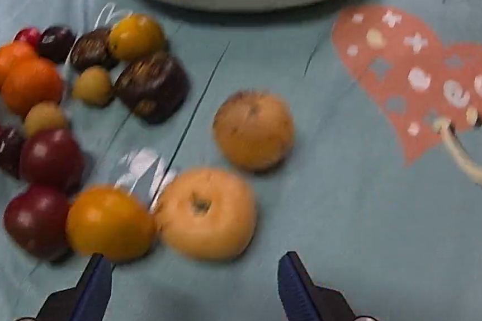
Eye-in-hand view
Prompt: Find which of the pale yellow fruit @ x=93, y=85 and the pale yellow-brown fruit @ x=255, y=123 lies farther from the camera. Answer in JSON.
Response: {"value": "pale yellow fruit"}

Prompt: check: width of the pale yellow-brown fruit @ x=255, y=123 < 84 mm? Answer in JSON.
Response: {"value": true}

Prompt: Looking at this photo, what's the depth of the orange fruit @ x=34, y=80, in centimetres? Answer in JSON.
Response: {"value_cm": 20.8}

